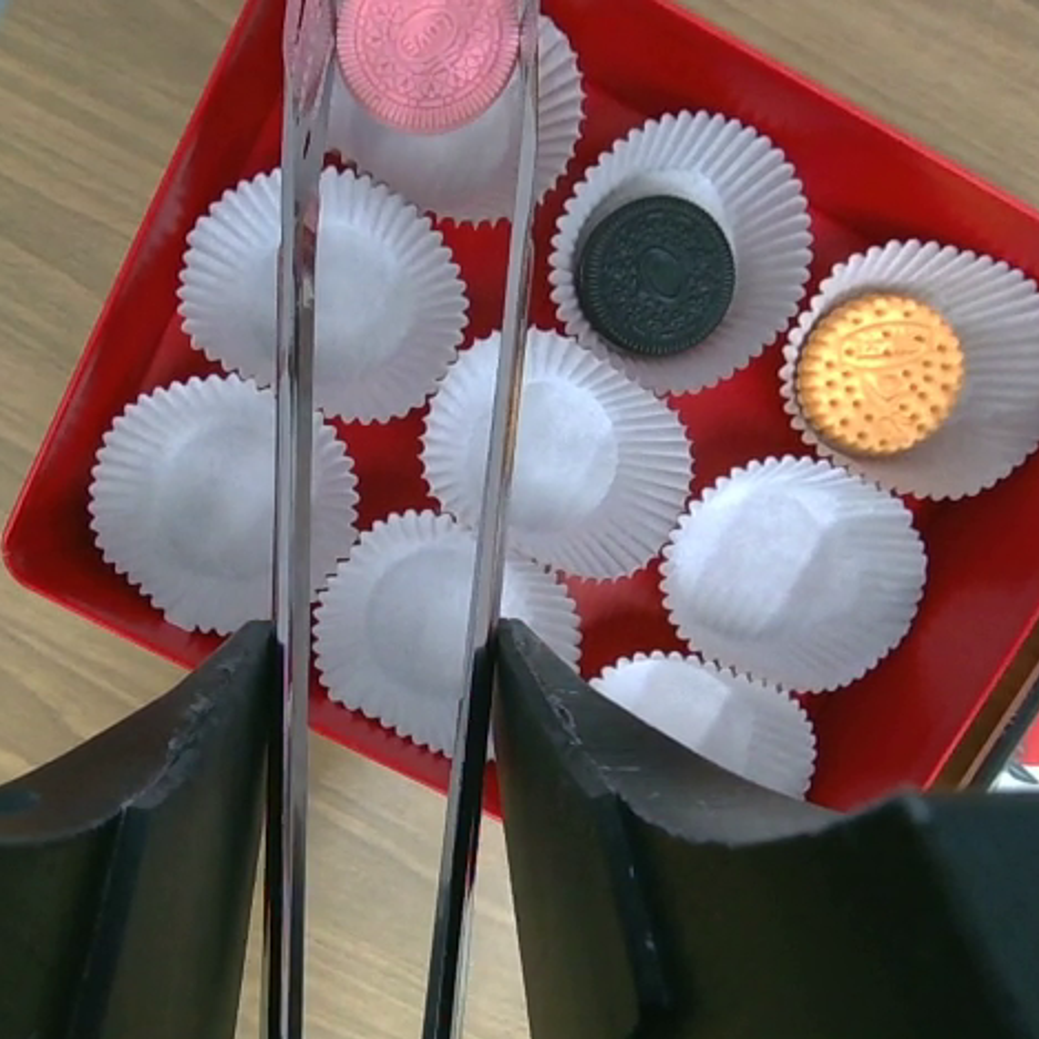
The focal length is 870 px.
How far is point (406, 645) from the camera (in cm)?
27.4
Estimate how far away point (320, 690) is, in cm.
25.1
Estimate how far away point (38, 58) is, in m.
0.257
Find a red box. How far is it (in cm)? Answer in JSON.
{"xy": [1009, 543], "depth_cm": 23.9}
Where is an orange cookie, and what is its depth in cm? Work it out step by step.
Location: (880, 375)
Opposite edges: (798, 374), (964, 374)
Size in the image = 964 - 798 = 166 px
Actual size ≈ 5.1 cm
Depth = focal length · actual size / size in the image = 870 · 5.1 / 166 = 26.7 cm
